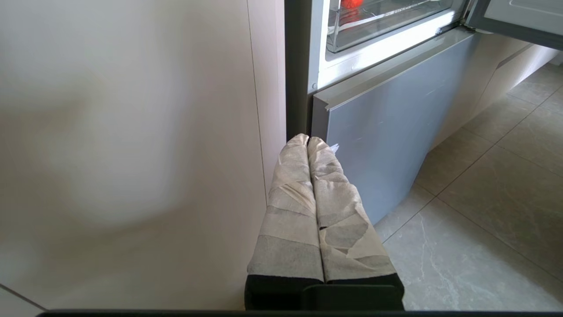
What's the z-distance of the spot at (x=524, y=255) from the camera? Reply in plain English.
114.0cm from the camera.
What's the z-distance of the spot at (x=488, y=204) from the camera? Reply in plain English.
131.6cm from the camera.
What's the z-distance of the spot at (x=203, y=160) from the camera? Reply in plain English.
50.8cm from the camera.
